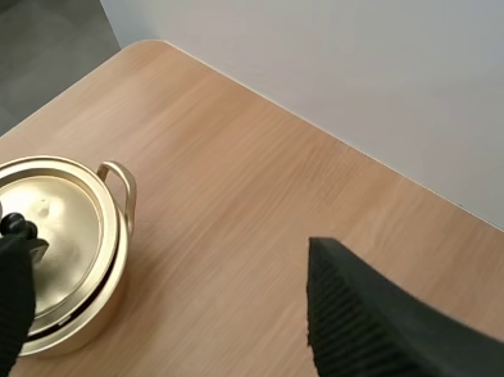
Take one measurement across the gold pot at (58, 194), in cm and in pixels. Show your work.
Real size: about 16.9 cm
Opposite edges: (53, 158), (93, 337)
Apparent size = sqrt((93 - 53)^2 + (337 - 158)^2) = 183 px
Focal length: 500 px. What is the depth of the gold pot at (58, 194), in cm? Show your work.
Distance = focal length * real size / apparent size = 500 * 16.9 / 183 = 46.2 cm
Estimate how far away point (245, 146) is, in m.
0.57
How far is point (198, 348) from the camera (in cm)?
43.1
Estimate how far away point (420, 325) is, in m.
0.07
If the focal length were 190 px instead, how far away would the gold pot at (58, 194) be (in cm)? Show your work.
Distance = focal length * real size / apparent size = 190 * 16.9 / 183 = 17.5 cm
